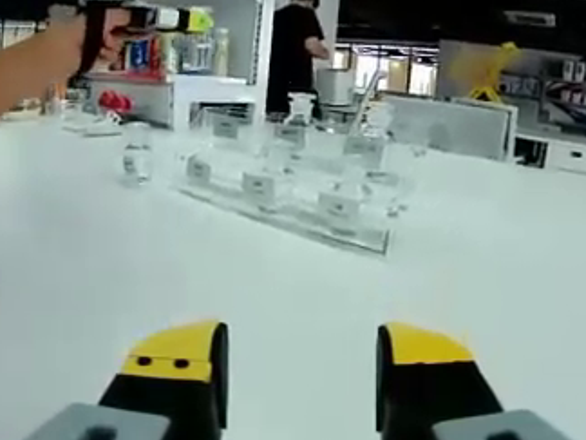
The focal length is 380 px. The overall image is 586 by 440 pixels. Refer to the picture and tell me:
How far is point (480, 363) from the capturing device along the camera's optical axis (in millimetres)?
235

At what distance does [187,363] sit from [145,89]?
1.18 meters

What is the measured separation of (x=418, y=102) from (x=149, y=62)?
0.97 m

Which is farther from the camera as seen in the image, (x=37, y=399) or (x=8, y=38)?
(x=8, y=38)

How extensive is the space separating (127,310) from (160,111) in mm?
951

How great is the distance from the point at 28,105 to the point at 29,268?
3.715 feet

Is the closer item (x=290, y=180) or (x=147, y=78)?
(x=290, y=180)

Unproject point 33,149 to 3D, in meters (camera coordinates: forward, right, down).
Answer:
(0.698, -0.580, -0.126)

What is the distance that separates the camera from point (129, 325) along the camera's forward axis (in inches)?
9.98

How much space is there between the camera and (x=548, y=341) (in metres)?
0.25

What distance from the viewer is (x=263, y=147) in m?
0.50

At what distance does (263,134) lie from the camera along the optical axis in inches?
20.22

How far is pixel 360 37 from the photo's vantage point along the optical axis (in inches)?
195.59

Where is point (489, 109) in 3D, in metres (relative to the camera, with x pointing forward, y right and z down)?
(1.068, 0.631, -0.330)

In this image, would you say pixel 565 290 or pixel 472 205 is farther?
pixel 472 205

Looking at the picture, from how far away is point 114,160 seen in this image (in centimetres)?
68.7

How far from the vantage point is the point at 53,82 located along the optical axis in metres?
0.36
